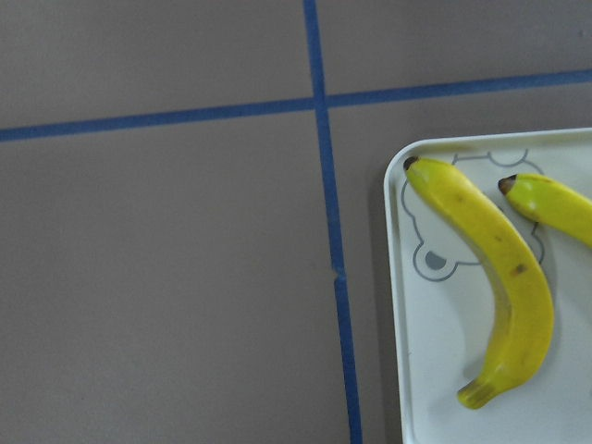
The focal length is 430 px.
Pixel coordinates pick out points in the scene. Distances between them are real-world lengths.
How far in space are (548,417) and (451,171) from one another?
8.55 inches

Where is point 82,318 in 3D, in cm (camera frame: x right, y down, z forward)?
(-17.0, 7.5, 34.1)

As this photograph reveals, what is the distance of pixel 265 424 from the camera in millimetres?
345

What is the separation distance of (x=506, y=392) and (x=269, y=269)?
0.696ft

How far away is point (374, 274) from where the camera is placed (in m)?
0.338

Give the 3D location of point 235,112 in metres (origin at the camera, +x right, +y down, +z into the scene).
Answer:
(-0.047, -0.086, 0.332)

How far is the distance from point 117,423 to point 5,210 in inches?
7.53

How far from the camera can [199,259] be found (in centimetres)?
33.8

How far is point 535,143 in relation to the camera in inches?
13.01

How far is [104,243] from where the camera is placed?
1.109 feet

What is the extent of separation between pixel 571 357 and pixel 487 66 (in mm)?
239

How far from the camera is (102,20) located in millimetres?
329

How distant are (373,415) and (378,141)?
0.218 metres

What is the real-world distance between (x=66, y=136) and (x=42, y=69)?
54 mm

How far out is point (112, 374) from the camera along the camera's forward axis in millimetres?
343

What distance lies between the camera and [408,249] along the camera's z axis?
13.19 inches

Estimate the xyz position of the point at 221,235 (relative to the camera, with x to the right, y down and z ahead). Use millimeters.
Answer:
(-59, 9, 337)

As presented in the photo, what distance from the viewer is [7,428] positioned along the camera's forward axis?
1.136 ft
